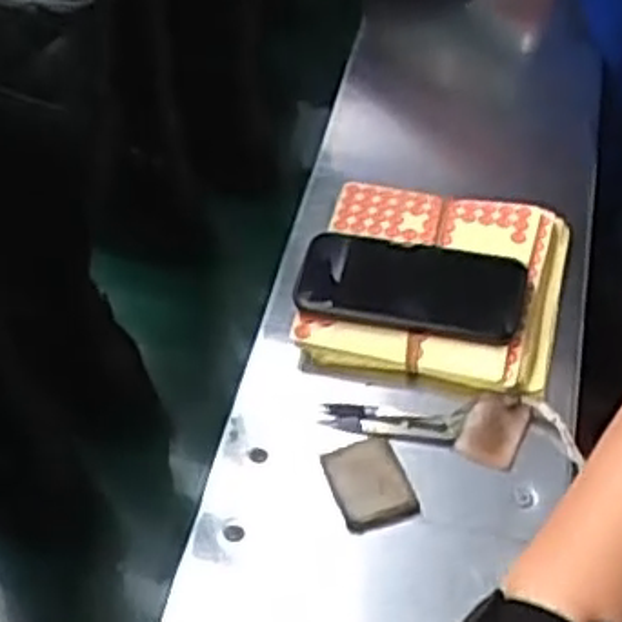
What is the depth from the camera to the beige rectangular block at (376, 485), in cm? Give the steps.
Edge pixels: (353, 442), (387, 526)
Real size across the view ≈ 6.3 cm
Size in pixels = √((387 - 353)² + (526 - 442)²) = 91 px
Focal length ≈ 1040 px
Depth = focal length × real size / size in pixels = 1040 × 6.3 / 91 = 72.0 cm
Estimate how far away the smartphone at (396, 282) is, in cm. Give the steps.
Edge pixels: (300, 268), (526, 305)
Real size across the view ≈ 17.7 cm
Size in pixels = √((526 - 300)² + (305 - 268)²) = 229 px
Depth = focal length × real size / size in pixels = 1040 × 17.7 / 229 = 80.4 cm
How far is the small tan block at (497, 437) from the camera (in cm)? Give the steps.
Edge pixels: (507, 396), (478, 464)
Real size across the view ≈ 5.2 cm
Size in pixels = √((507 - 478)² + (464 - 396)²) = 74 px
Depth = focal length × real size / size in pixels = 1040 × 5.2 / 74 = 73.1 cm
